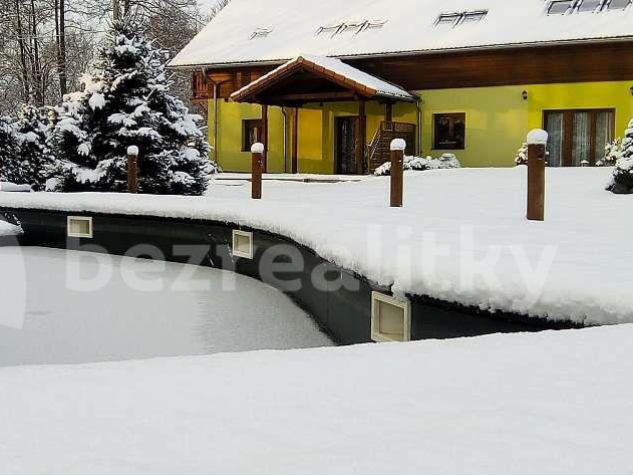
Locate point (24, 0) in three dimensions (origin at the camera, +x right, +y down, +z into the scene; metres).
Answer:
(-9.87, -8.01, 27.92)

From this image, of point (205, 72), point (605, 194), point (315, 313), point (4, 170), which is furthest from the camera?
point (205, 72)

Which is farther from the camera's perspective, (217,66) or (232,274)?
(217,66)

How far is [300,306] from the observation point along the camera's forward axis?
640 centimetres

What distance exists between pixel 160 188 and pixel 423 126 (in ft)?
32.9

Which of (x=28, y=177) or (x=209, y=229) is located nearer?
(x=209, y=229)

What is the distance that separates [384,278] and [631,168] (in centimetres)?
966

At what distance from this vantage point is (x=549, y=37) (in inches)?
786

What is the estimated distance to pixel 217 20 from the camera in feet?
82.7

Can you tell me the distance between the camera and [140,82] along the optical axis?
13578 mm

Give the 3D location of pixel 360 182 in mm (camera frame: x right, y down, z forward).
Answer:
(859, -1096, 16980)

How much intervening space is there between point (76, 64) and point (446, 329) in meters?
28.6

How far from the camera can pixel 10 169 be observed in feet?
55.7

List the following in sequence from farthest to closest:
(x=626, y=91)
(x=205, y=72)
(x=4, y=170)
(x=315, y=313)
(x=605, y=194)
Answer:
1. (x=205, y=72)
2. (x=626, y=91)
3. (x=4, y=170)
4. (x=605, y=194)
5. (x=315, y=313)

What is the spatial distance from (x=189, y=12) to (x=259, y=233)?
2665cm

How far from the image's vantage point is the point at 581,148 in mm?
20621

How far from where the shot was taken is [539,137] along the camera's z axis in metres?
7.26

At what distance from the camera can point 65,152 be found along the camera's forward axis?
13779 mm

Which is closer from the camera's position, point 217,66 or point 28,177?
point 28,177

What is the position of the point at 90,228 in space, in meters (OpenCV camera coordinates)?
(-2.47, -0.10, 9.01)

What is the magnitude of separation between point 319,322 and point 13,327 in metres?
2.06

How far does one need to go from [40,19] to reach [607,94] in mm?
18852

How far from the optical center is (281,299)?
6666 millimetres
